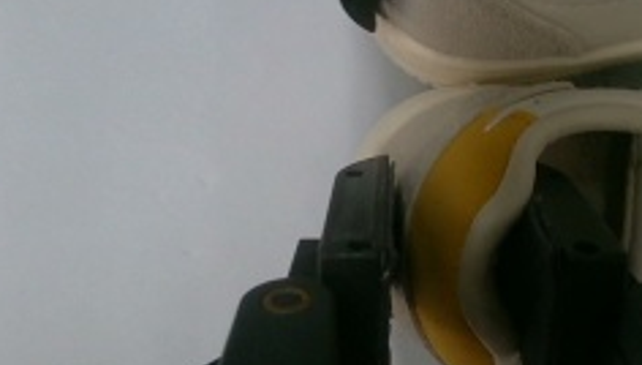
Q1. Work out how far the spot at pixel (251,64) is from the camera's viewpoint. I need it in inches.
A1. 6.3 inches.

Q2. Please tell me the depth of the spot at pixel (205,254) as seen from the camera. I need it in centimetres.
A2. 16.3 centimetres.

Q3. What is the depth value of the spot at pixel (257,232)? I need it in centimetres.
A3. 16.4 centimetres.

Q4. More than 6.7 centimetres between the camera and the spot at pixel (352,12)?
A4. Yep.

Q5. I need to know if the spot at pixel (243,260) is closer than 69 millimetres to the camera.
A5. Nope.

